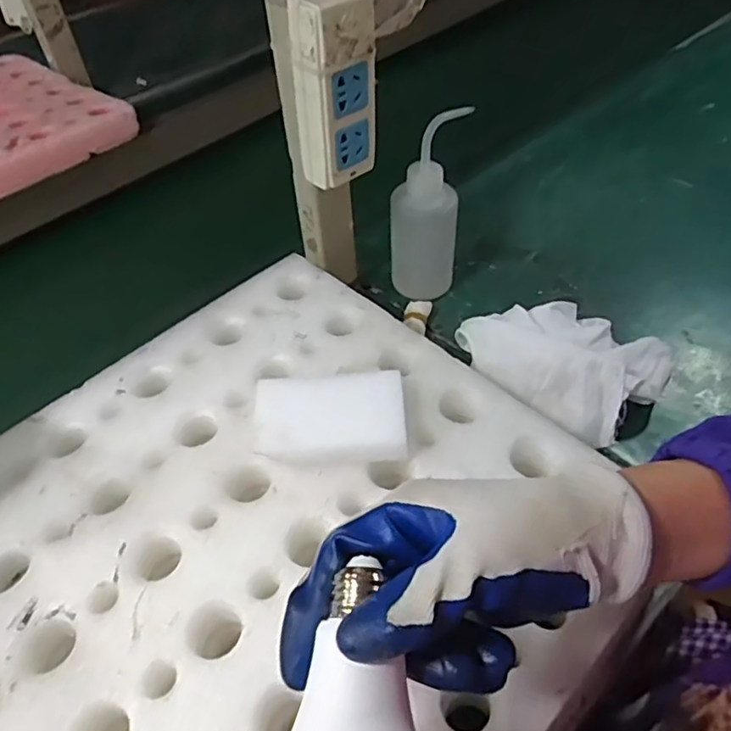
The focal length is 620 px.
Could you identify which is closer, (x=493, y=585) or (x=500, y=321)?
(x=493, y=585)

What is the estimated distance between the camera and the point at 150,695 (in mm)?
326

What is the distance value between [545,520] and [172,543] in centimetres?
23.7

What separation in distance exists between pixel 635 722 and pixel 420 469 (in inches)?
9.07

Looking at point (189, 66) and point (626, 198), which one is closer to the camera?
point (626, 198)

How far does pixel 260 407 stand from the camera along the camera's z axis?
0.410 meters

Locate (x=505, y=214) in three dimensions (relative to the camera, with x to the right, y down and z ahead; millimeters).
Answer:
(160, -173, 696)

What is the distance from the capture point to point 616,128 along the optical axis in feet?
2.611

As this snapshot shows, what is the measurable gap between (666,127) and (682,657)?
662 mm

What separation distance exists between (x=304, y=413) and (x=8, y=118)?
1.933 ft

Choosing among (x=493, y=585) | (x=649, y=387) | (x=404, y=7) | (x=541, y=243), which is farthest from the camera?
(x=541, y=243)

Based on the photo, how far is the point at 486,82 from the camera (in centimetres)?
148.2

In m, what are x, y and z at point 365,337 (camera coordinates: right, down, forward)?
(0.000, -0.022, 0.482)

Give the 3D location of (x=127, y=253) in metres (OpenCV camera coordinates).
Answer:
(-0.287, -0.136, 0.744)

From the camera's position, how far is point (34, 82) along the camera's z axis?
2.671ft

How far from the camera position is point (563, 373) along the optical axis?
488 millimetres

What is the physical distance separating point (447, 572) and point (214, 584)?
0.180 metres

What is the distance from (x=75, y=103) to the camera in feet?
2.400

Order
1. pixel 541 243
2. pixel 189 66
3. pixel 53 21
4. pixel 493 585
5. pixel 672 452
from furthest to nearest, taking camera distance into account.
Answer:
pixel 189 66, pixel 53 21, pixel 541 243, pixel 672 452, pixel 493 585

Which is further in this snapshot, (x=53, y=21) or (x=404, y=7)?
(x=53, y=21)

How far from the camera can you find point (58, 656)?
13.53 inches

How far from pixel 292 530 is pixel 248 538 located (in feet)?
0.086

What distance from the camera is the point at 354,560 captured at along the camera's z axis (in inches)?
9.97
